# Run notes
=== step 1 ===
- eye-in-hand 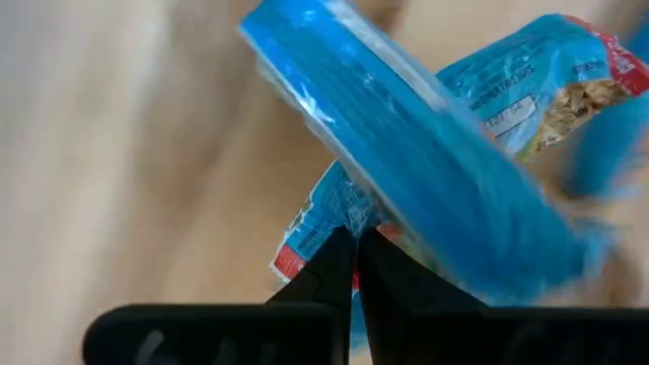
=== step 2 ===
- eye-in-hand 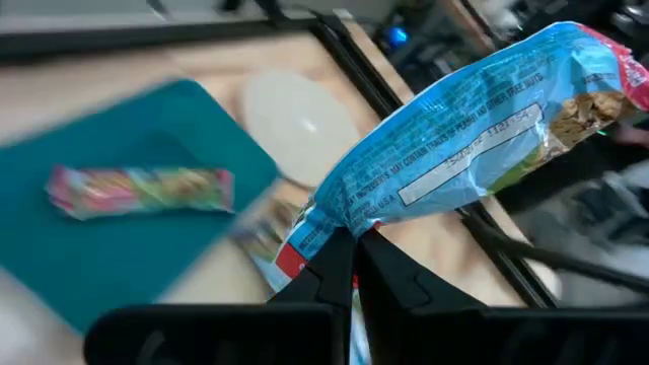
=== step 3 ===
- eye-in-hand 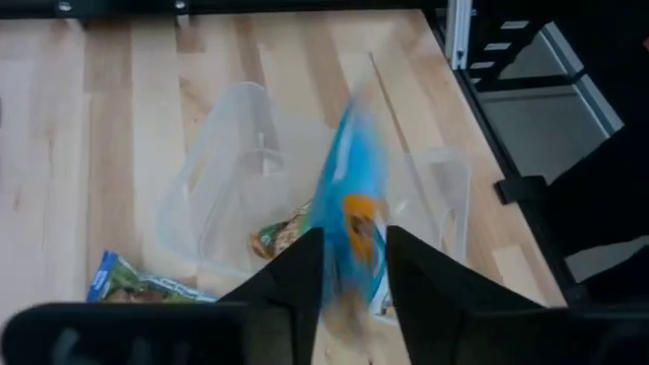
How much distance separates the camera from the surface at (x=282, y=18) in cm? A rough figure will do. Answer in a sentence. Its depth is about 40 cm.
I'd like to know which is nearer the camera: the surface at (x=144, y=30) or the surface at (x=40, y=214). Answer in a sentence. The surface at (x=40, y=214) is in front.
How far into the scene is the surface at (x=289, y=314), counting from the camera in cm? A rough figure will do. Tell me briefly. Roughly 6 cm.
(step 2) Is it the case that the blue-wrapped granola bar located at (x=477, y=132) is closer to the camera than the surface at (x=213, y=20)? Yes.
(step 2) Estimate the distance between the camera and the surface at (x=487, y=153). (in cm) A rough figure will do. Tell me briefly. Depth: 10 cm.
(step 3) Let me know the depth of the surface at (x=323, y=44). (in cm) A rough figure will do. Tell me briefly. Around 39 cm.
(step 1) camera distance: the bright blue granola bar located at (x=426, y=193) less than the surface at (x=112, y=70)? Yes.
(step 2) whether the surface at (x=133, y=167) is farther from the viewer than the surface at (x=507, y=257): No.
